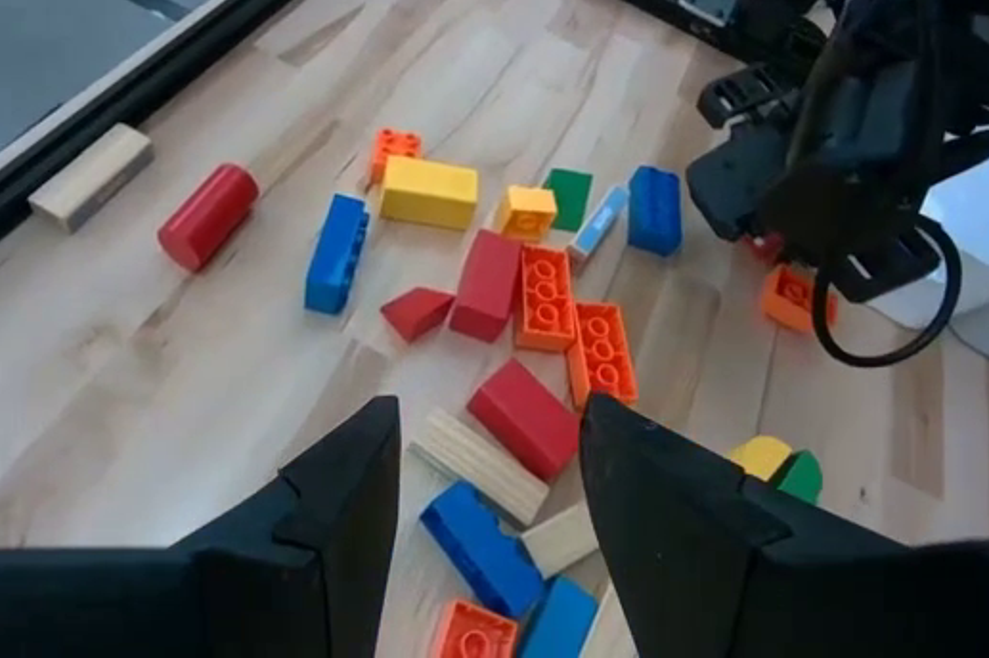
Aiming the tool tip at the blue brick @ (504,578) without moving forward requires two centimetres to the right and sixteen centimetres down.
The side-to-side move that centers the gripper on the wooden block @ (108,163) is twenty centimetres to the left.
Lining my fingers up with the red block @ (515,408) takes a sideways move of three centimetres to the right.
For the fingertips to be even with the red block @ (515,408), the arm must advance twenty centimetres.
